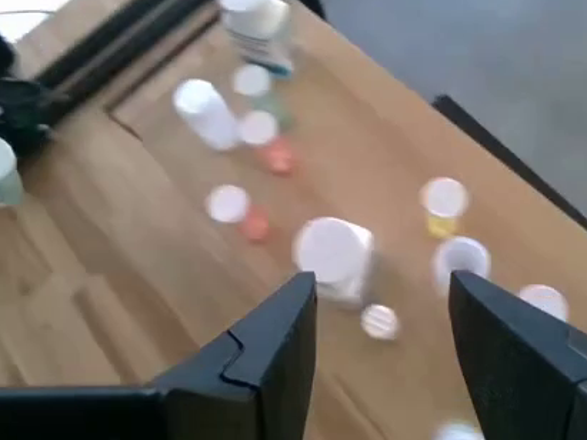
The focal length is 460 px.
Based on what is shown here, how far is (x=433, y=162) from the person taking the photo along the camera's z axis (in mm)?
355

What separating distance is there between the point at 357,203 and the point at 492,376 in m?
0.29

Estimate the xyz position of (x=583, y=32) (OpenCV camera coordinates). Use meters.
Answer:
(0.962, -0.625, 1.414)

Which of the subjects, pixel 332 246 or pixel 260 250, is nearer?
pixel 332 246

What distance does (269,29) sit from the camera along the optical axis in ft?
1.19

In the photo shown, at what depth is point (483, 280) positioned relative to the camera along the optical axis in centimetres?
9.5

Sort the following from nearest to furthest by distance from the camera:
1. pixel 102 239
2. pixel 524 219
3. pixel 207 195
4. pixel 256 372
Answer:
pixel 256 372
pixel 524 219
pixel 207 195
pixel 102 239

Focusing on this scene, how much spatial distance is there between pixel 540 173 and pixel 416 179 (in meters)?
1.16

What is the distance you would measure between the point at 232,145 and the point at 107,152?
11.55 inches

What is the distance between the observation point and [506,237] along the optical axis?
322 millimetres

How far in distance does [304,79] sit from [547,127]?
122.8cm

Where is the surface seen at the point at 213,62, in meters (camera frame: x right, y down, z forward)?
(-0.074, -0.150, 0.446)

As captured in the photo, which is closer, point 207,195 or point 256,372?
point 256,372

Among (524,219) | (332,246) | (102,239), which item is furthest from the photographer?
(102,239)

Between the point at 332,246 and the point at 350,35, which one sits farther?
the point at 350,35

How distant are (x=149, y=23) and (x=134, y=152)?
197 mm

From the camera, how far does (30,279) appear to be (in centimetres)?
59.7

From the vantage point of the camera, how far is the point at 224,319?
51.9 cm

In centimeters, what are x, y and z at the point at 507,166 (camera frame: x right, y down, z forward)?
(16.5, -4.1, 33.8)

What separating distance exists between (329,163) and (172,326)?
27.7 centimetres

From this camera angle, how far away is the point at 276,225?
375 mm

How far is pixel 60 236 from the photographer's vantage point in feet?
1.99

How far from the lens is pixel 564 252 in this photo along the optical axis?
308mm
